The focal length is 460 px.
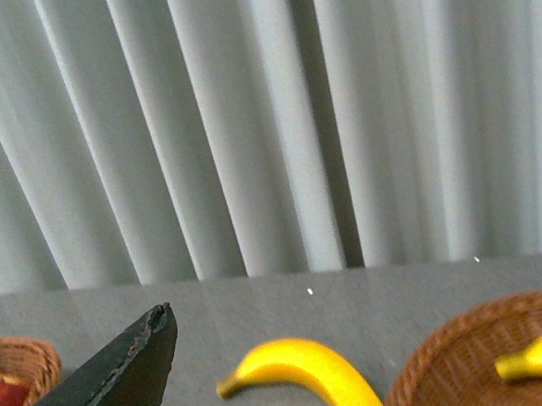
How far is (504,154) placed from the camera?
556mm

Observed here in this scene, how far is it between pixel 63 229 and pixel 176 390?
390 millimetres

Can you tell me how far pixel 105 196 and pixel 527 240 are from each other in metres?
0.614

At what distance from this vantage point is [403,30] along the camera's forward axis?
0.523 metres

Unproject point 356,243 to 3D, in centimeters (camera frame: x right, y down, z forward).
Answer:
(11.8, 5.5, 62.9)

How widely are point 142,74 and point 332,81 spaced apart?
0.244 m

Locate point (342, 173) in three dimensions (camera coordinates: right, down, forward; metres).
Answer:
(0.094, -0.039, 0.599)

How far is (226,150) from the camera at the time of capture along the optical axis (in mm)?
620

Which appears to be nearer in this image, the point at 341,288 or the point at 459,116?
the point at 459,116

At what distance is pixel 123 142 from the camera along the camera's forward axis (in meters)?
0.666

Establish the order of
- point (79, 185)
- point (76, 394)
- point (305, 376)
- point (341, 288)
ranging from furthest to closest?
point (79, 185) → point (341, 288) → point (305, 376) → point (76, 394)

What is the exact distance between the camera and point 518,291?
47.9cm

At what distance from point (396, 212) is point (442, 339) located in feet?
0.916

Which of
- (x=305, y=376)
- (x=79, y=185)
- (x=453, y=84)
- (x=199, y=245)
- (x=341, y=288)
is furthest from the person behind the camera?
(x=79, y=185)

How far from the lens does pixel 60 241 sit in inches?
29.96

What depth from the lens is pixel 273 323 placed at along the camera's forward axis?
0.544 meters

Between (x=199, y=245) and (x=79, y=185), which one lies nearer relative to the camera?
(x=199, y=245)

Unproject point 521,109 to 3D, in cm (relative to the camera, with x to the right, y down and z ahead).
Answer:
(29.7, -11.1, 52.4)

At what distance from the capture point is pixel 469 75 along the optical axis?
51.3cm

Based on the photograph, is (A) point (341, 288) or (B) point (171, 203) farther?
(B) point (171, 203)

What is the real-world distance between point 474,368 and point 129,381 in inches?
13.53

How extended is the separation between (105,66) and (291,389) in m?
0.474

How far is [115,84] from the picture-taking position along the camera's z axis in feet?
2.106
